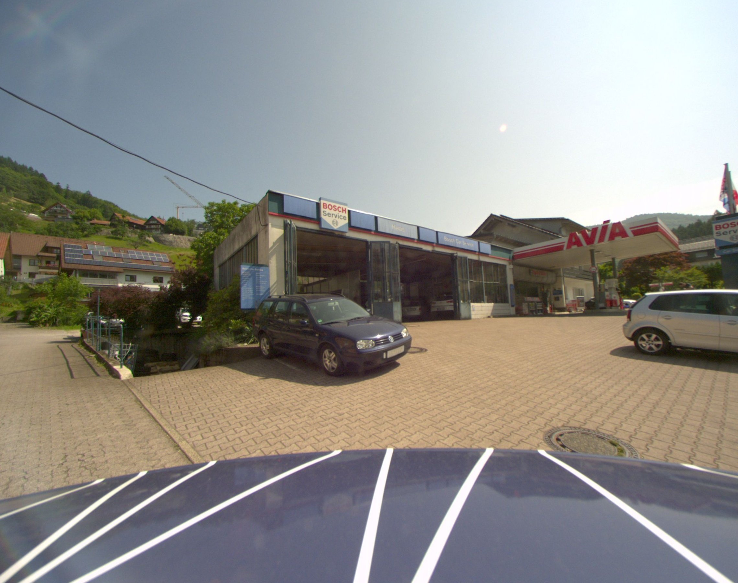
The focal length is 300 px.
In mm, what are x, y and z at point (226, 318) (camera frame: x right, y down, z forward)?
(-4670, 898, 10144)

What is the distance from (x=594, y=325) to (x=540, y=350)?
5.98 metres

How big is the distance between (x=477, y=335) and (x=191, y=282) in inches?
572

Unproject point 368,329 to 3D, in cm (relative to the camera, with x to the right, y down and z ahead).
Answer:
(0, 77, 589)

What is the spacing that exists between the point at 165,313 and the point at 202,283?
249cm

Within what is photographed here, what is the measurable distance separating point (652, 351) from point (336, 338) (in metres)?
6.97

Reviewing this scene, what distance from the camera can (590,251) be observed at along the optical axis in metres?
17.9

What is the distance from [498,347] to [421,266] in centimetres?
1444

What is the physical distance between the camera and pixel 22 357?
412 inches

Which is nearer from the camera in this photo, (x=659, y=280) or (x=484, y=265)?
(x=484, y=265)

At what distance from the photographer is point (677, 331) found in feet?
18.8

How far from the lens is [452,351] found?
7620 mm

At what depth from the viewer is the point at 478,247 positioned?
58.7ft

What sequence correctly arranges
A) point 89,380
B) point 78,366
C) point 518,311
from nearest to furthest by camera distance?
point 89,380 → point 78,366 → point 518,311

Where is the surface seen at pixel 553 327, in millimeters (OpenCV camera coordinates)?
(7705, 1520, 11673)

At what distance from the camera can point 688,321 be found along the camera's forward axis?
564 cm

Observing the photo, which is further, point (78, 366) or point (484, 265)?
point (484, 265)

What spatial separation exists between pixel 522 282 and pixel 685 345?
1769 centimetres

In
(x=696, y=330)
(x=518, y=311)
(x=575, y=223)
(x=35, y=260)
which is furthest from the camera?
(x=35, y=260)

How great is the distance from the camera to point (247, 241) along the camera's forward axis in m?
12.6

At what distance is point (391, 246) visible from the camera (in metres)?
13.5

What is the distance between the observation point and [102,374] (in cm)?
722

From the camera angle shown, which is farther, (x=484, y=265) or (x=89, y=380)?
(x=484, y=265)
